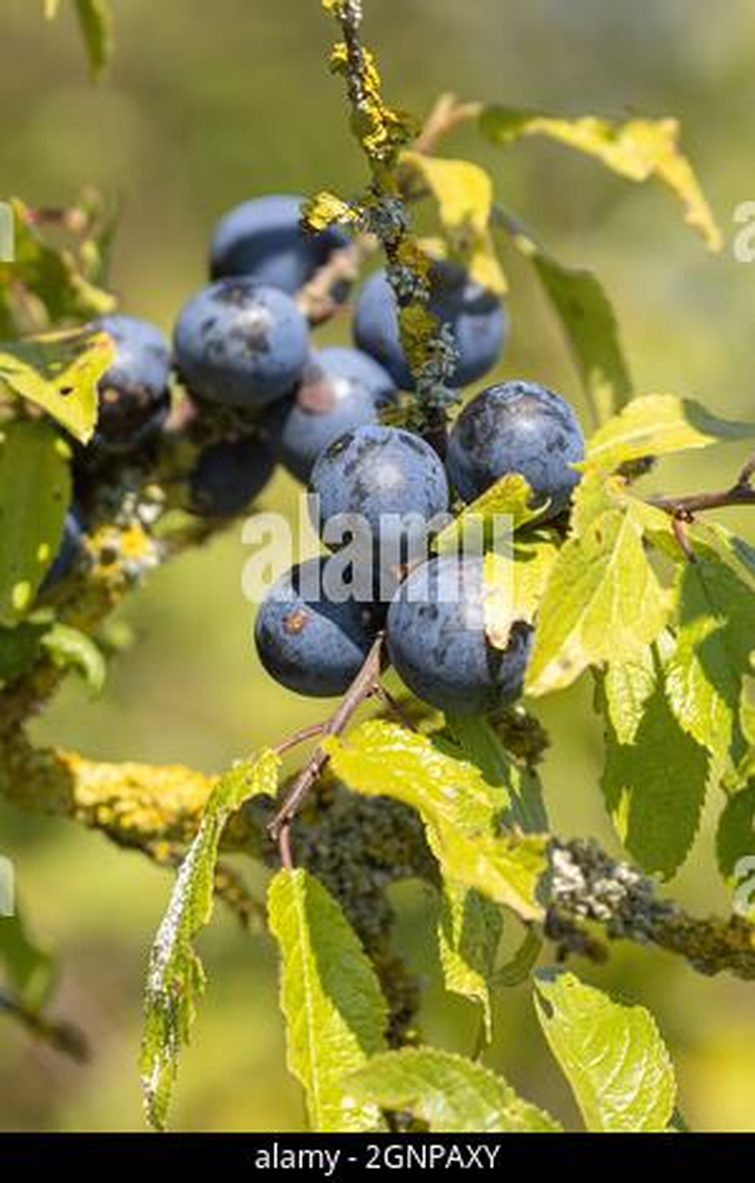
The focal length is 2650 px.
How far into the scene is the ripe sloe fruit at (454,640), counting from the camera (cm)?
about 19.7 cm
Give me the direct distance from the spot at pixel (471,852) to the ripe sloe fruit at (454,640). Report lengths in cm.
about 1.9 cm
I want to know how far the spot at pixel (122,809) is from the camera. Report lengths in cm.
about 25.1 cm
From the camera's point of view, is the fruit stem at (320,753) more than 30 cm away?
no
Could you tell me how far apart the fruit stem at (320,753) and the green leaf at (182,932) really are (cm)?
about 1.7 cm
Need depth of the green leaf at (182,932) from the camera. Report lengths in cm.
about 19.7 cm
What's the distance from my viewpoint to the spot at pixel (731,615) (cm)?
about 19.9 cm
